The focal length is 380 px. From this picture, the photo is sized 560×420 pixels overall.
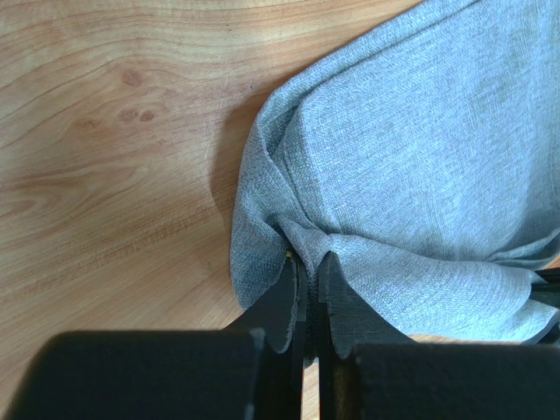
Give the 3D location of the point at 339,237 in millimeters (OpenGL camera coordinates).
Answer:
(26, -12, -162)

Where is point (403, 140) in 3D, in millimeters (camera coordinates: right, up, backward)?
(58, 32, -172)

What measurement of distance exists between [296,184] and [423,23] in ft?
0.293

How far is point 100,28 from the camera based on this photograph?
0.356 feet

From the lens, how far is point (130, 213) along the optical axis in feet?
0.418

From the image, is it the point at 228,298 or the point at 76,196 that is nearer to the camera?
the point at 76,196

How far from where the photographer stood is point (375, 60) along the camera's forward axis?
151 mm

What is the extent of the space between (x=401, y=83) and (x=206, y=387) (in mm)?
159

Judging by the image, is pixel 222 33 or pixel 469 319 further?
pixel 469 319

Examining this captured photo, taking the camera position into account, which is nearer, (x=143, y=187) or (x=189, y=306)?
(x=143, y=187)

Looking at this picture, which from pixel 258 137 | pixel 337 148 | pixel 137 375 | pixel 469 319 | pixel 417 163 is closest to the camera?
pixel 137 375

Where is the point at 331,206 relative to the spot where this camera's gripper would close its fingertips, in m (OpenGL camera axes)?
(0.008, 0.022, -0.012)

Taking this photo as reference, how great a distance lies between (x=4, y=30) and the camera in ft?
0.328

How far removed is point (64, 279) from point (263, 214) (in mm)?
68

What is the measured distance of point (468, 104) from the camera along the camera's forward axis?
185 mm

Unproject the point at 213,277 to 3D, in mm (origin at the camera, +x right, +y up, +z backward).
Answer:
(-25, -26, -149)

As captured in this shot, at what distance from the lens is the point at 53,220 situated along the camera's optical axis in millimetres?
118

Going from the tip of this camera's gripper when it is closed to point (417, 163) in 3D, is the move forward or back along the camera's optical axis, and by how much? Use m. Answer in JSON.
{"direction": "forward", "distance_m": 0.031}

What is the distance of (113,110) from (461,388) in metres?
0.116

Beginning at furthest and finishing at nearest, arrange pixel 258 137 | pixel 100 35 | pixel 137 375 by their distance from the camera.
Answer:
pixel 258 137 > pixel 100 35 > pixel 137 375

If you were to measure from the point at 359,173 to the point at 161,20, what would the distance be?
95 mm

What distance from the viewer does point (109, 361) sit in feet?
0.108

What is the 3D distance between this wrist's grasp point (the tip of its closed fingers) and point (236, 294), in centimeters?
3.5

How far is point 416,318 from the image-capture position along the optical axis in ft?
0.598

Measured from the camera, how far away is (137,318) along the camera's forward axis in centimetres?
13.9

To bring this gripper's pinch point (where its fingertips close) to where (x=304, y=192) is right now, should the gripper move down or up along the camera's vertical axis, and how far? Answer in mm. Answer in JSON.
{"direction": "up", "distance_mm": 27}

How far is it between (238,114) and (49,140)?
5.6 cm
